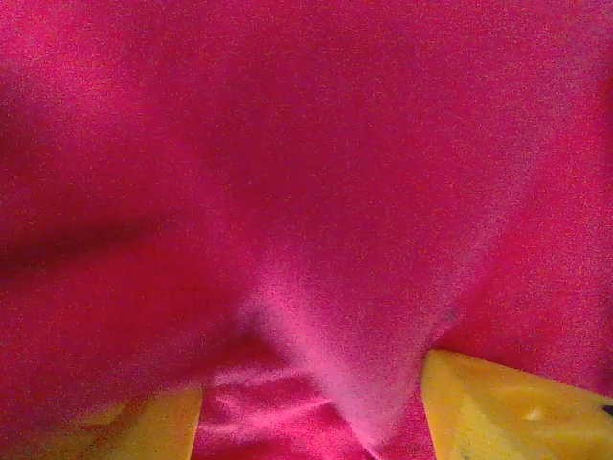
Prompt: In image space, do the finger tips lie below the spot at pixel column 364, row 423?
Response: No.

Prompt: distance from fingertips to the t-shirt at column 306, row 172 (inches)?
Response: 2 inches away.

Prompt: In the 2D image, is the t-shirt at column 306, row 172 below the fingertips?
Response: No.

